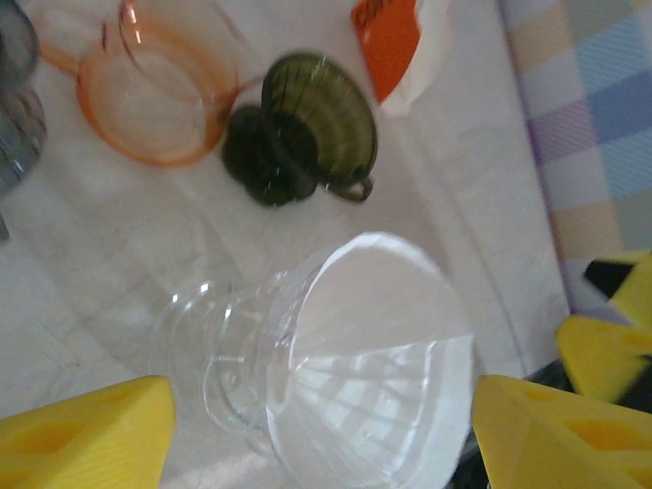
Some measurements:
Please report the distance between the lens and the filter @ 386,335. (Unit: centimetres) 19.6 centimetres.
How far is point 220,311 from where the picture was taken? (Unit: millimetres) 306 millimetres.
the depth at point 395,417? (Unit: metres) 0.182 metres.
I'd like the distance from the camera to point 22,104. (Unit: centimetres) 21.6 centimetres.
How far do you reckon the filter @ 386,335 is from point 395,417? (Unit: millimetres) 37 millimetres.
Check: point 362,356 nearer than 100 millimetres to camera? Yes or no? No.
